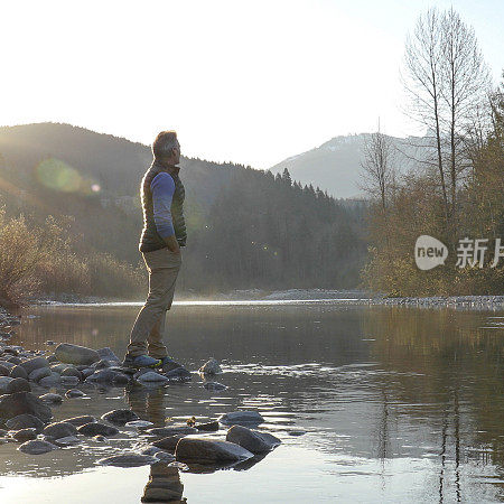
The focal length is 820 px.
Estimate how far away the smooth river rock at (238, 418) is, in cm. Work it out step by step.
Edge pixels: (218, 420), (264, 420)
Physical span ≈ 27.3 cm
Span in pixels = 264 − 218 = 46 px
Distance = focal length × physical span ÷ span in pixels = 820 × 27.3 ÷ 46 = 486.7 cm
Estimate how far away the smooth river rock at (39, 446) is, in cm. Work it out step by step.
Edge pixels: (18, 450), (56, 445)
Physical span ≈ 19.5 cm
Span in pixels = √((56 − 18)² + (450 − 445)²) = 38 px
Distance = focal length × physical span ÷ span in pixels = 820 × 19.5 ÷ 38 = 420.8 cm
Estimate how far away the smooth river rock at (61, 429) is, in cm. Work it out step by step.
Edge pixels: (42, 434), (76, 427)
Physical span ≈ 19.1 cm
Span in pixels = √((76 − 42)² + (434 − 427)²) = 35 px
Distance = focal length × physical span ÷ span in pixels = 820 × 19.1 ÷ 35 = 447.5 cm
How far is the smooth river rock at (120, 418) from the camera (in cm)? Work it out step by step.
Edge pixels: (101, 417), (138, 417)
Physical span ≈ 23.1 cm
Span in pixels = 138 − 101 = 37 px
Distance = focal length × physical span ÷ span in pixels = 820 × 23.1 ÷ 37 = 511.9 cm
